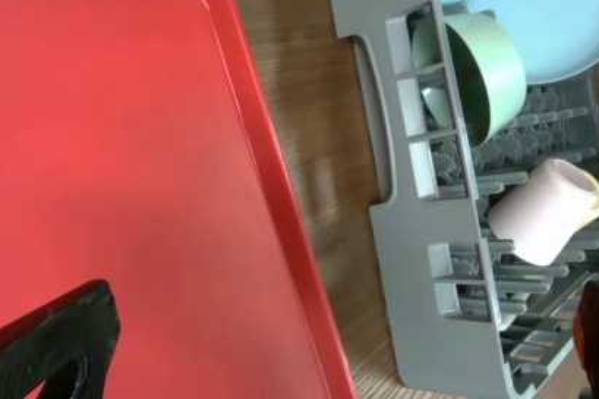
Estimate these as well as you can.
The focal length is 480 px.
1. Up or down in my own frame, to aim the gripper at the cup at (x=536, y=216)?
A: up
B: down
B
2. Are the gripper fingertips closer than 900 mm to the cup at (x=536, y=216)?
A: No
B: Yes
B
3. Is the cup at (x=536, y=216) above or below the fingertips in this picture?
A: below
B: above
B
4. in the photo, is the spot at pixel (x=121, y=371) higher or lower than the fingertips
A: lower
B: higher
A
